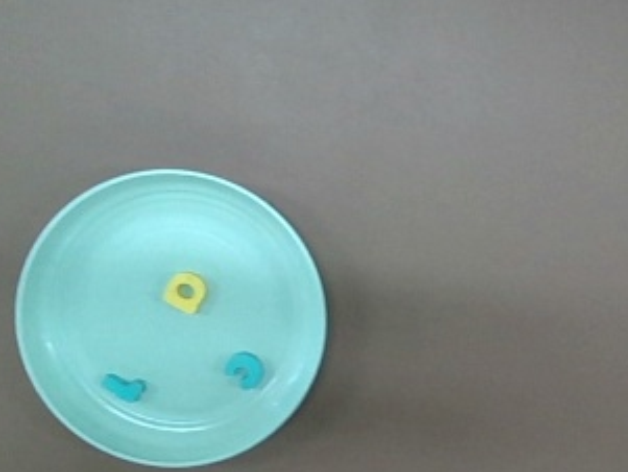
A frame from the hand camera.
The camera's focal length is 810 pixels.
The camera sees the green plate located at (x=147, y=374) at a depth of 22 inches.
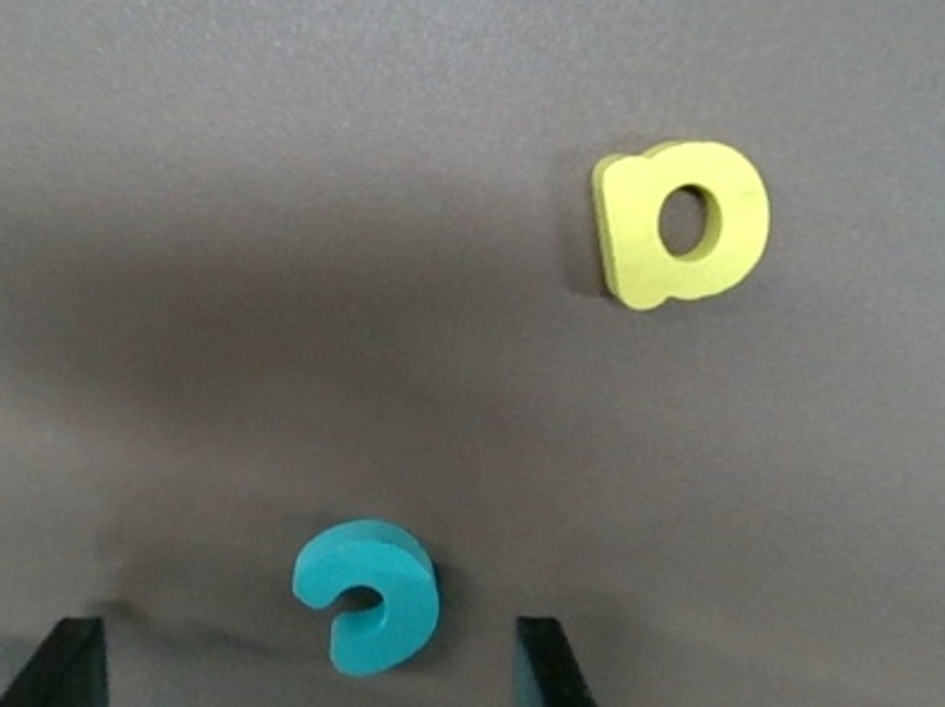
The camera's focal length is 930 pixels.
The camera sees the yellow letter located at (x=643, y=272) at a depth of 6 inches.
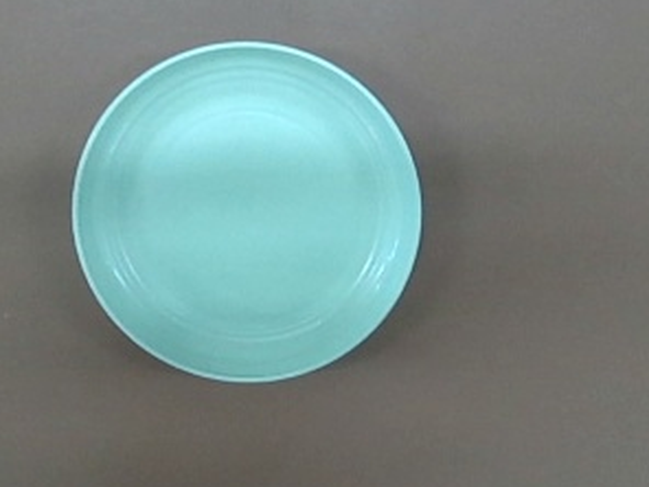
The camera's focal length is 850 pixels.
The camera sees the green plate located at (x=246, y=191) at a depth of 19 inches.
